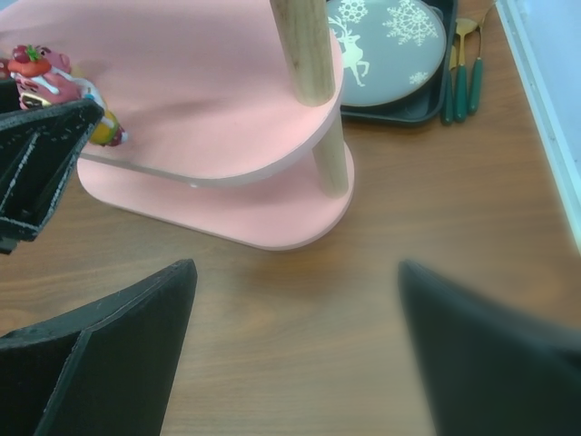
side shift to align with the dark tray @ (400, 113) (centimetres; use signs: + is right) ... 13.5
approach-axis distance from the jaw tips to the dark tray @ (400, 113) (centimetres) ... 32.4
